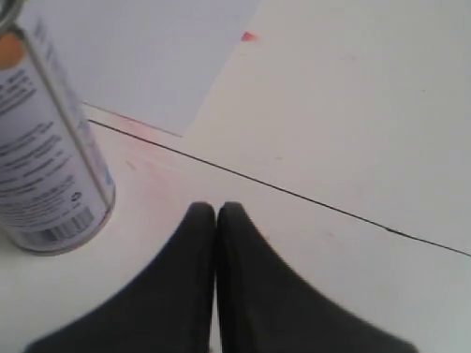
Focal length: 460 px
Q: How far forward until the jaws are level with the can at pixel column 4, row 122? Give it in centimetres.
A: Looks like 4.7 centimeters.
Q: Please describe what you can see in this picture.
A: A silvery can with printed text stands at the left on a pale surface with a dark seam and some reddish marks, with a flat white sheet behind it and the dark gripper at the bottom.
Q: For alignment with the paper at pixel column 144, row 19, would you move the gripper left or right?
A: Easy: left.
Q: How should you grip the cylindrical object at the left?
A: Close gently around its sides and keep it upright, so it doesn't dent or spill.
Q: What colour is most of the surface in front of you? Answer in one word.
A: White
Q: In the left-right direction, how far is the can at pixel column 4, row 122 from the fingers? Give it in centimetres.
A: Roughly 7.0 centimeters left for the can at pixel column 4, row 122.
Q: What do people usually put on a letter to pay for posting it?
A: A postage stamp
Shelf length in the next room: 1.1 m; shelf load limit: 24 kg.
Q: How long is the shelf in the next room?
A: 1.1 m
